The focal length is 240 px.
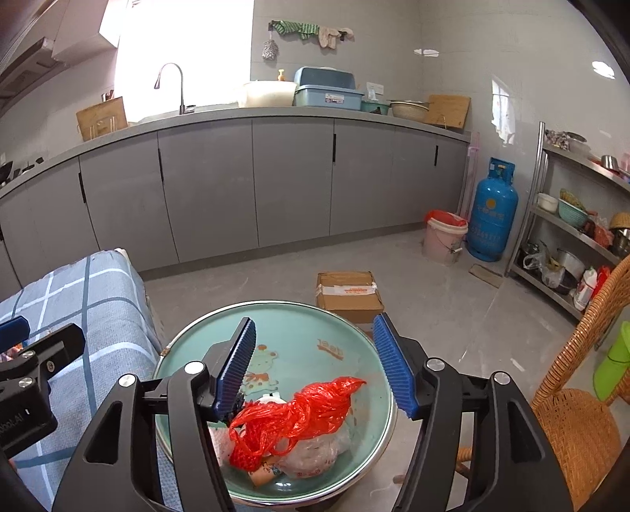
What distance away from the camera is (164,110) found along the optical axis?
108.1 cm

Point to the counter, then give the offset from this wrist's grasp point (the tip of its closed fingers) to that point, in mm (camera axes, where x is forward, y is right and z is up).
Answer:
[236, 115], offset (739, -318, 638)

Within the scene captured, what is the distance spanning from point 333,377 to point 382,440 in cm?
14.0

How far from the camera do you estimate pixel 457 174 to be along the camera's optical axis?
1.57 m

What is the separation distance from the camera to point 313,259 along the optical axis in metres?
1.31

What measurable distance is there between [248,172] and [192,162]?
262 mm

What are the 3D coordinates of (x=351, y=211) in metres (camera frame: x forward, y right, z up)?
(1.356, 0.223, 0.265)

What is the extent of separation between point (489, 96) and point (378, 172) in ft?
3.86

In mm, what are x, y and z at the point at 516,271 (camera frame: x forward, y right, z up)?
(1101, 1252, -79)

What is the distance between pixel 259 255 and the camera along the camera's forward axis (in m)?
1.27

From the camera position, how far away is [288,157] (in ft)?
3.50

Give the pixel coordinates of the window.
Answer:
(185,59)

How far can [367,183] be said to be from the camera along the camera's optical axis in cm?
130.5

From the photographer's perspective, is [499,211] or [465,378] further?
[499,211]

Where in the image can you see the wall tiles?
[503, 106]

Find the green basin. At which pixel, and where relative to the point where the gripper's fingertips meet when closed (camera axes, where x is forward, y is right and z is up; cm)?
[354,330], offset (10.7, 4.2, -3.7)

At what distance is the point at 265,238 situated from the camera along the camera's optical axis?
48.47 inches

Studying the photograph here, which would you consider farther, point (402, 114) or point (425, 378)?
point (402, 114)

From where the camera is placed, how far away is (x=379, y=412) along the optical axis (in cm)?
17.1

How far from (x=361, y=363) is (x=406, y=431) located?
20.56 inches

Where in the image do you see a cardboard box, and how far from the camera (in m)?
(348, 295), 0.794 m

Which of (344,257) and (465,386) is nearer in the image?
(465,386)
